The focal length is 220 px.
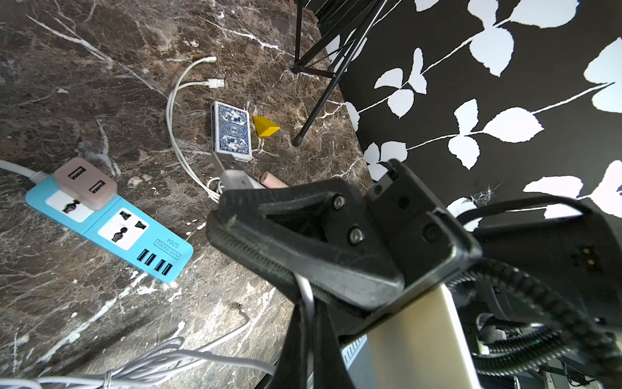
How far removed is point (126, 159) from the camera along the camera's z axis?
0.942 ft

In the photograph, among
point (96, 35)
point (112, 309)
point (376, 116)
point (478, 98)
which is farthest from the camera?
point (376, 116)

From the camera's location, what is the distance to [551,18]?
0.456m

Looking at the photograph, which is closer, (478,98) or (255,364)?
(255,364)

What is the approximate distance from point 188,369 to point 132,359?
67 millimetres

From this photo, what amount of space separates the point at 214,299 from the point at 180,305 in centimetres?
4.4

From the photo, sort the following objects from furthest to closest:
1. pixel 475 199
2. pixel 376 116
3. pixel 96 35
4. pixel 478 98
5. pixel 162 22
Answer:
pixel 376 116 > pixel 475 199 > pixel 478 98 > pixel 162 22 > pixel 96 35

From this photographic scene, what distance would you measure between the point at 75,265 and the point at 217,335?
0.189m

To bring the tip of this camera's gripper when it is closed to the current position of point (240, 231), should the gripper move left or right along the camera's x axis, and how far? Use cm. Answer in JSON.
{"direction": "left", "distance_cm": 2.4}

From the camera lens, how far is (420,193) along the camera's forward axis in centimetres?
11.0

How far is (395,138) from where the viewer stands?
72.6 cm

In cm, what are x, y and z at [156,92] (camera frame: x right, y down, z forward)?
(-22.6, -13.6, 33.0)

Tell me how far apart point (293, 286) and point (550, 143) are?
71.9 centimetres

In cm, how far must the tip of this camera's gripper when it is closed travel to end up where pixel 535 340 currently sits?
12.4

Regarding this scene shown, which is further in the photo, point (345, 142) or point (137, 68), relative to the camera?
point (345, 142)

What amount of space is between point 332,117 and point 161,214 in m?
0.505

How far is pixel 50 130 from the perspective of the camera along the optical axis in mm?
245

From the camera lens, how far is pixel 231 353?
0.321 meters

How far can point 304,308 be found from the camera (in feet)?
0.284

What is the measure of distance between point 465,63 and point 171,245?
0.754 m

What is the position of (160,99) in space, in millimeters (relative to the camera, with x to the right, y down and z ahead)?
(-221, -128, 332)

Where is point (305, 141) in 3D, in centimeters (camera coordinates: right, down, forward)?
(0.0, -10.9, 54.2)

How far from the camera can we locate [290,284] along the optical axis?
9.2 centimetres

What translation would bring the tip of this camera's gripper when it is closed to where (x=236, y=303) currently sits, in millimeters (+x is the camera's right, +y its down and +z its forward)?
(-109, 118, 247)

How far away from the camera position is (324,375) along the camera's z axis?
2.32 inches

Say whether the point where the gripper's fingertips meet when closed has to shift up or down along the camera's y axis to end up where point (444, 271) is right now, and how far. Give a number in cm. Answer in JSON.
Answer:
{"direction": "up", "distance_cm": 1.8}

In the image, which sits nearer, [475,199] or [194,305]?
[194,305]
